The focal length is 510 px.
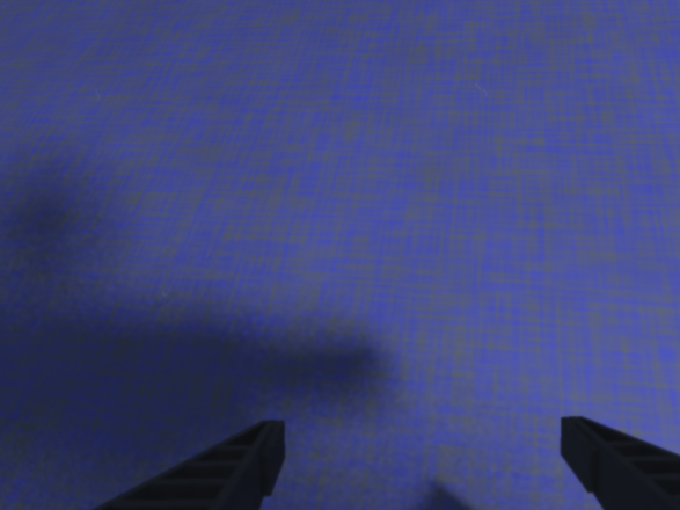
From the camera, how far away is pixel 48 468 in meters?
0.235

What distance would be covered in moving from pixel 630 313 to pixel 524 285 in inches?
1.84

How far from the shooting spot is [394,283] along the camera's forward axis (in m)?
0.248

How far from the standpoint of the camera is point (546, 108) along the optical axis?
28.9 centimetres

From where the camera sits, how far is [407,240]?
26.0 cm

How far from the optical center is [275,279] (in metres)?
0.263

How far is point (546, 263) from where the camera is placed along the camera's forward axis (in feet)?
0.776

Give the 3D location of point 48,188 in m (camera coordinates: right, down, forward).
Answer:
(-0.183, -0.042, 0.335)

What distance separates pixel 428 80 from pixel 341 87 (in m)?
0.057

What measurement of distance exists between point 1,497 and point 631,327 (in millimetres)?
282

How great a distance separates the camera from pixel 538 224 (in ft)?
0.816

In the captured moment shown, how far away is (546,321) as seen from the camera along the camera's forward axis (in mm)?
222

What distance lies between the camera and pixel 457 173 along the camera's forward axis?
0.907 feet

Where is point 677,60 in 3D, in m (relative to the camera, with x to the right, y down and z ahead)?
(0.203, -0.117, 0.288)

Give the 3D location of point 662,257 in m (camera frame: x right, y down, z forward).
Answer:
(0.151, 0.001, 0.226)
